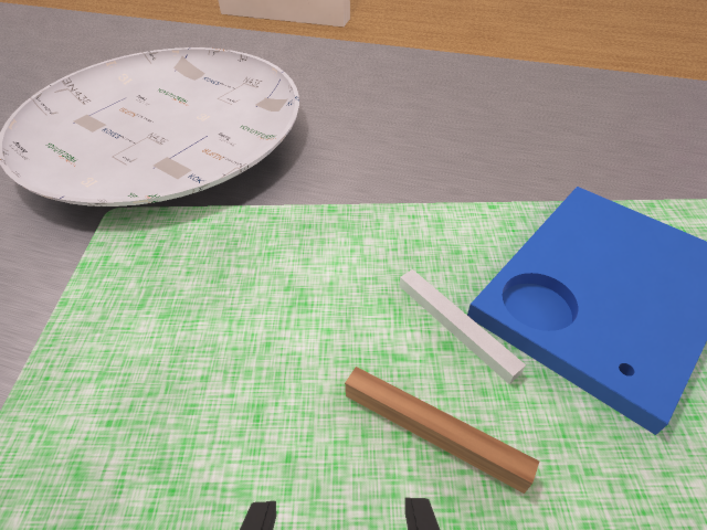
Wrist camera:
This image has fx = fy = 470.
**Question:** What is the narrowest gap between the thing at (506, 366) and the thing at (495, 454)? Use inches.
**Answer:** about 1.7 inches

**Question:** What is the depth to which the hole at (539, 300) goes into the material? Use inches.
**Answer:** about 0.4 inches

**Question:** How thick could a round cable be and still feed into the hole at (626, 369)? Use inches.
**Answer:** about 0.3 inches

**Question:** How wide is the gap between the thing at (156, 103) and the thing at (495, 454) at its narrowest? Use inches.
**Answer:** about 7.8 inches

